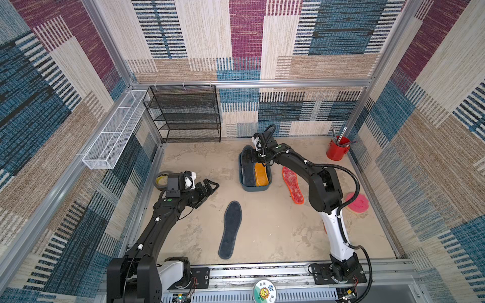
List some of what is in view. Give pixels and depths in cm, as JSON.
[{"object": "black wire shelf rack", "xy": [180, 112], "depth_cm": 110.5}, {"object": "white wire mesh basket", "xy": [107, 149], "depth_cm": 73.0}, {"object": "red pen cup", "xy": [337, 148], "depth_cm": 105.0}]
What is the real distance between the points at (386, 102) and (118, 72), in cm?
124.4
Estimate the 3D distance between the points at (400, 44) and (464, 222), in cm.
71.4
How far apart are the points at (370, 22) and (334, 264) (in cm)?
95.0
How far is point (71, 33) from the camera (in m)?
0.635
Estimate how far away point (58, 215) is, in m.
0.585
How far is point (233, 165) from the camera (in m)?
1.106
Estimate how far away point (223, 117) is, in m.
1.149
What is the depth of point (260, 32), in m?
0.791
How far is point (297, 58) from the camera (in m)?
0.882
